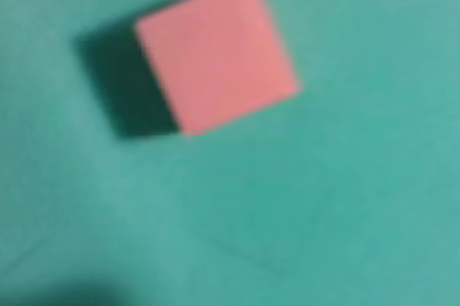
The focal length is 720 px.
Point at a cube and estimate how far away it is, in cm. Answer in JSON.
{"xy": [215, 50], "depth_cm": 16.6}
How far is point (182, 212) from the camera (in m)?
0.201
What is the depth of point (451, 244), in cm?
20.0
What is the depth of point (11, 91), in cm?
19.8
